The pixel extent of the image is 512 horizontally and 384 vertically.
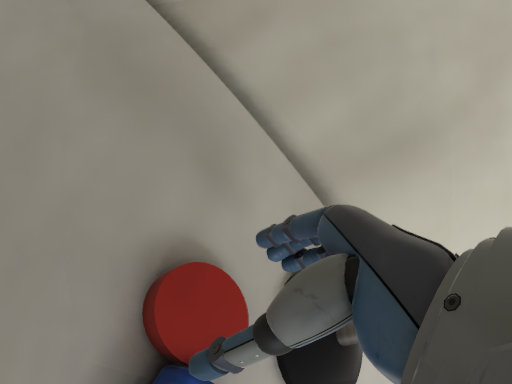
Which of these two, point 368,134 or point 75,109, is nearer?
point 75,109

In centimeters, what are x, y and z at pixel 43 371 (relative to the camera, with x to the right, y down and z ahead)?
(-13.2, 11.2, 8.5)

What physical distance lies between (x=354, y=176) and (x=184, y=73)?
350mm

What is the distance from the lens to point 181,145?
27.3 centimetres

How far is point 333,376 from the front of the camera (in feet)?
0.752

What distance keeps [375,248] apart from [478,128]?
1.470ft

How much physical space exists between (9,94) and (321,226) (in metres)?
0.275

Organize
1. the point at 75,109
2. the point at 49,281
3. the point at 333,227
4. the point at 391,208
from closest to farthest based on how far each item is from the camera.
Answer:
1. the point at 333,227
2. the point at 49,281
3. the point at 75,109
4. the point at 391,208

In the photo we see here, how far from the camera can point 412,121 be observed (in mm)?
360

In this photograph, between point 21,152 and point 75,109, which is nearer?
point 21,152

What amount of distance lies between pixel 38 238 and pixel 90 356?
0.288 feet

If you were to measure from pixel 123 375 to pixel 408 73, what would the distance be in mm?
510

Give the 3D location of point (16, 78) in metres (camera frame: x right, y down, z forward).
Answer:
(-0.231, -0.110, 0.144)

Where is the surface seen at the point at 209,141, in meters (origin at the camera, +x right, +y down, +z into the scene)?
(-0.059, -0.065, 0.312)

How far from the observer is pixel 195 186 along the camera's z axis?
10.22 inches

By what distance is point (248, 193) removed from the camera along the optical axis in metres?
0.318

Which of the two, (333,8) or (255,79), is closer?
(333,8)

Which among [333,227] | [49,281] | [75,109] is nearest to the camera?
[333,227]

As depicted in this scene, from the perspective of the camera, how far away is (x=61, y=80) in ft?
0.606

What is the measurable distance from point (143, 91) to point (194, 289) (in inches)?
9.22

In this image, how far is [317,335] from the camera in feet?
0.242

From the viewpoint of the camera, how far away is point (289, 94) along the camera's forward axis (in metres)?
0.422

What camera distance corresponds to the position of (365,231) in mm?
82
